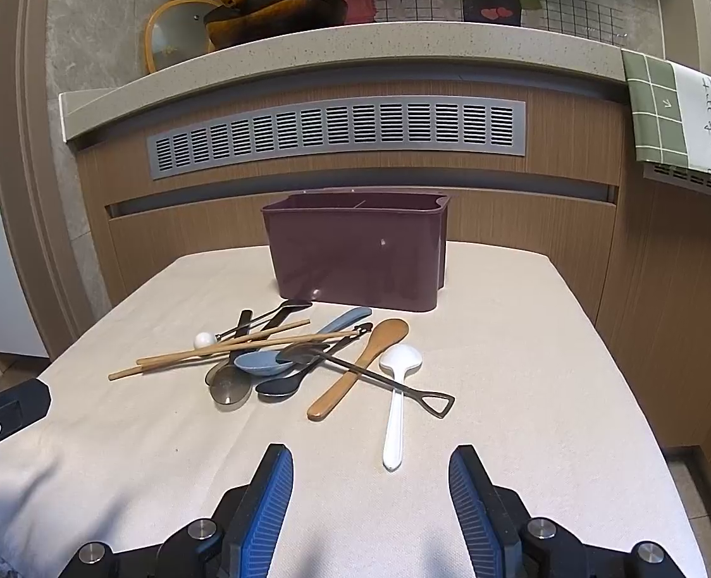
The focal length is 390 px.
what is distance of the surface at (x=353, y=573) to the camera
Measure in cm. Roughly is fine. The surface at (x=353, y=573) sits 15 centimeters from the camera.
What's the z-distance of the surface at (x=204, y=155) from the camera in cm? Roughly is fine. The camera is separated from the surface at (x=204, y=155) by 57 centimeters.
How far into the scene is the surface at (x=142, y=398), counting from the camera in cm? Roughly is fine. In camera coordinates, the surface at (x=142, y=398) has a depth of 29 centimeters.
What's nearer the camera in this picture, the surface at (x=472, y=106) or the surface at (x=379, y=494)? Depth-wise, of the surface at (x=472, y=106) and the surface at (x=379, y=494), the nearer is the surface at (x=379, y=494).
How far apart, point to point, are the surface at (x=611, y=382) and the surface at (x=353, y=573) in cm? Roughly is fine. The surface at (x=353, y=573) lies at a distance from the surface at (x=611, y=382) of about 25 centimeters.
